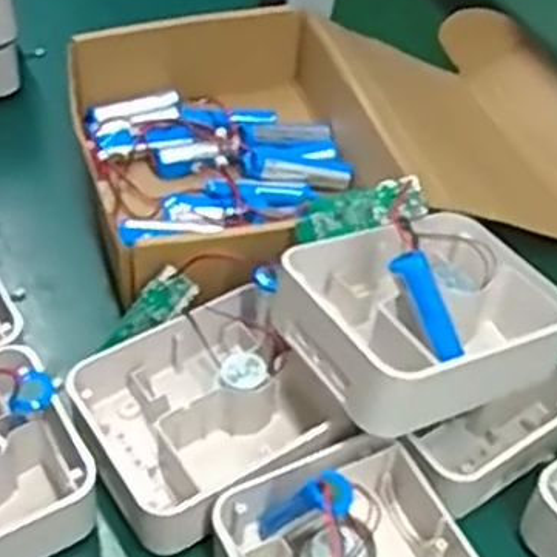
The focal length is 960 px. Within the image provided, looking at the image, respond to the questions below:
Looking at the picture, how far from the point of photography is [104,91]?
0.665 metres

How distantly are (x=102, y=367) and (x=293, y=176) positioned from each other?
0.198 m

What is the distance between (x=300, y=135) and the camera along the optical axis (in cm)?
66.7

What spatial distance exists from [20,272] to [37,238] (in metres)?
0.030

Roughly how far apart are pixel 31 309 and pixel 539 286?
11.38 inches

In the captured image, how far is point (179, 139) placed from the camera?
25.76 inches

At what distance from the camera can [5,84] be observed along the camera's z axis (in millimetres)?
683

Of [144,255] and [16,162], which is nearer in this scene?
[144,255]

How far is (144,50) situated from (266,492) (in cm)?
33.0

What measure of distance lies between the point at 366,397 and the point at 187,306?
0.410 ft

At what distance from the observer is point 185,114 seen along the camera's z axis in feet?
2.198

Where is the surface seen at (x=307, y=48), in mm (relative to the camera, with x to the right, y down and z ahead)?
(22, -169, 695)

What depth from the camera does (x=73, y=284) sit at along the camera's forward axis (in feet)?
1.908

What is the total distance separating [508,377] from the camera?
1.549 feet

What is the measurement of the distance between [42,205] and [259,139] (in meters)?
0.152

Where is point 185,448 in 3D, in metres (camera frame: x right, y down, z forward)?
(-0.048, 0.086, 0.506)

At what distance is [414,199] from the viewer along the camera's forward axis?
0.519 metres

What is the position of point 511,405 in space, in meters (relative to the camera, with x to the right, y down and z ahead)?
(0.124, 0.066, 0.536)

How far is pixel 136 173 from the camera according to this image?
64.6 cm
